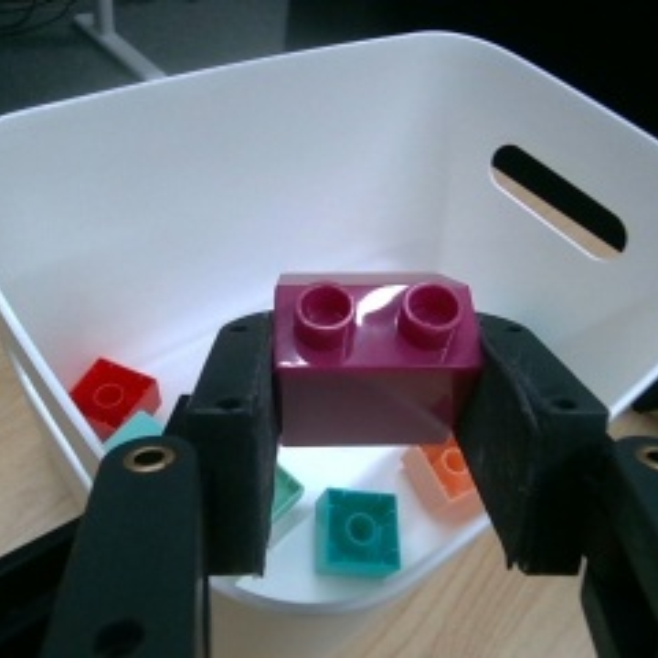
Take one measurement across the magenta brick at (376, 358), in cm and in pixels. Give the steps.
Actual span: about 3.0 cm
Opposite edges: (376, 275), (376, 445)
Span in pixels = 445 - 275 = 170 px
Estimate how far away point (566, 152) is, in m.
0.284
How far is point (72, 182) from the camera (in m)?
0.213
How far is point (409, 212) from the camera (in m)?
0.359
